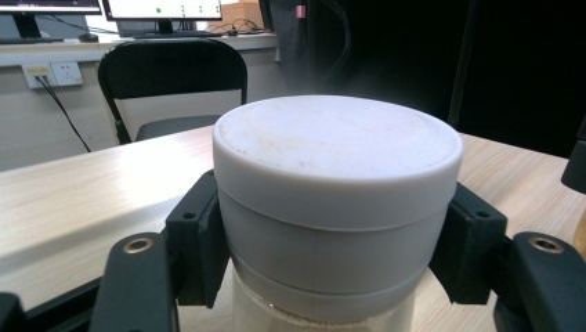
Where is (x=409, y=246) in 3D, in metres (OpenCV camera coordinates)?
(0.026, 0.017, 0.065)

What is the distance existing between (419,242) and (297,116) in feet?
0.146

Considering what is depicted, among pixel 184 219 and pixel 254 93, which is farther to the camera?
pixel 254 93

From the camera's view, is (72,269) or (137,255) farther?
(72,269)

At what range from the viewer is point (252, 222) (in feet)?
0.213

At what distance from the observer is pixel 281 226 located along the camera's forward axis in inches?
2.40

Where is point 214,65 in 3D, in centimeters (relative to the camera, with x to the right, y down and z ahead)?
(-24.2, -31.4, 93.3)

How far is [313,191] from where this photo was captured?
5.5 centimetres

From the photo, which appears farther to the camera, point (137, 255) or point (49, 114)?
point (49, 114)

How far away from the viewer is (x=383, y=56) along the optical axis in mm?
1341

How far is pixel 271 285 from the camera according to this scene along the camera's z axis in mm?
70

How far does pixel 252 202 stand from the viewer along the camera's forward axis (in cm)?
6.2

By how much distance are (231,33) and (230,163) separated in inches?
73.21

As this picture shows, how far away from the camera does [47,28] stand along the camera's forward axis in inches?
57.95

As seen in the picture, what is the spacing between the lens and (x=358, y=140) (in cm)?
7.0

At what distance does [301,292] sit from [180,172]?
36.4 centimetres

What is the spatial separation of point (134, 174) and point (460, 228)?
1.328ft

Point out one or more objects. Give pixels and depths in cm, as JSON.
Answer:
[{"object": "jar", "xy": [337, 208], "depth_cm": 5.6}]
